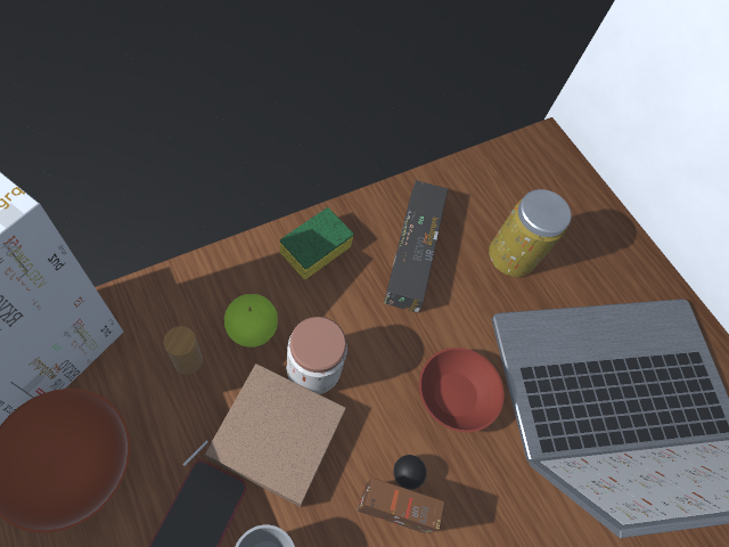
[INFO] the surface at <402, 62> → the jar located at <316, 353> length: 160.4 cm.
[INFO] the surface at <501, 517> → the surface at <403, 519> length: 14.9 cm.
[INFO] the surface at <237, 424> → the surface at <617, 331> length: 53.9 cm.
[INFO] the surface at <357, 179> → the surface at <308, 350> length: 117.7 cm.
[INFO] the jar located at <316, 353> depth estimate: 66.9 cm.
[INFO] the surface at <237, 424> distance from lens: 69.0 cm.
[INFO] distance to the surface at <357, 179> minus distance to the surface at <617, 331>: 94.3 cm.
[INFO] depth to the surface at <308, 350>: 66.9 cm.
